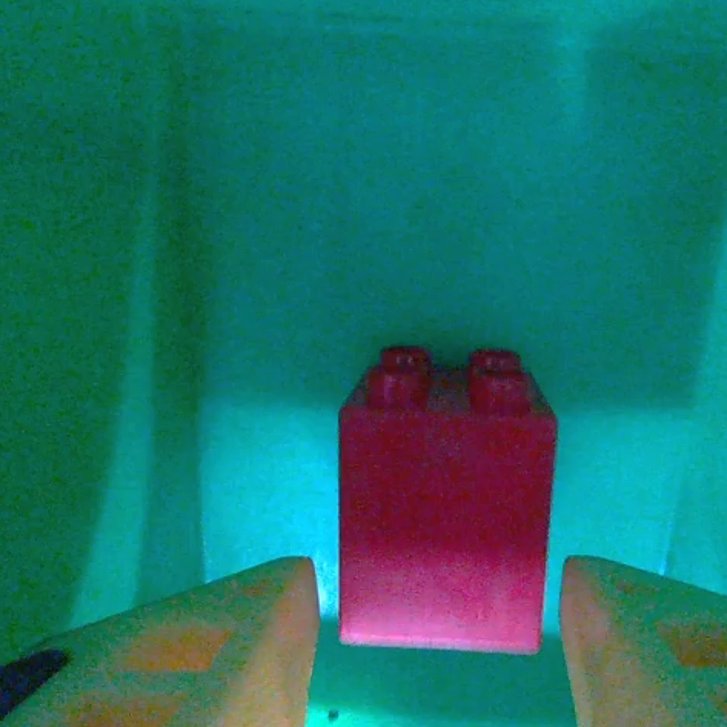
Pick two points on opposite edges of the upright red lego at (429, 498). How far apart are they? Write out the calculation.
Actual size ≈ 3.1 cm
Edges: (340, 496), (551, 503)
Size in the image = √((551 − 340)² + (503 − 496)²) = 211 px
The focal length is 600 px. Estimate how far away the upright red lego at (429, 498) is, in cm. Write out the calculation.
Distance = focal length × actual size ÷ size in the image = 600 × 3.1 ÷ 211 = 8.8 cm
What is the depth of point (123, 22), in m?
0.09
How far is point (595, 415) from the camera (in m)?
0.12
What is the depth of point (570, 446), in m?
0.12
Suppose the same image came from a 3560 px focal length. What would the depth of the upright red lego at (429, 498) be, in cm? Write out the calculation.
Distance = focal length × actual size ÷ size in the image = 3560 × 3.1 ÷ 211 = 52.3 cm
